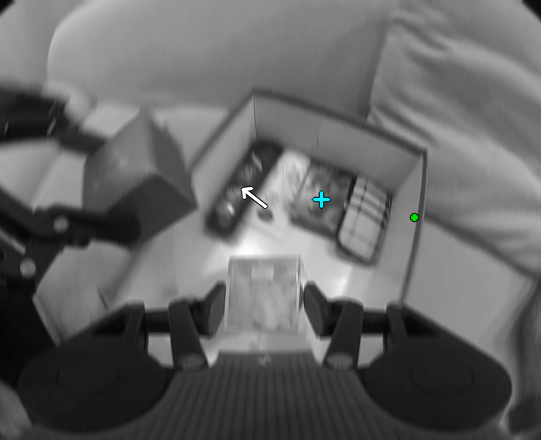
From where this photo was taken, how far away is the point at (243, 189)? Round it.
12 inches
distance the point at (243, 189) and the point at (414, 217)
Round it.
8 inches
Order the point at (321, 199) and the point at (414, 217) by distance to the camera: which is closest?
the point at (414, 217)
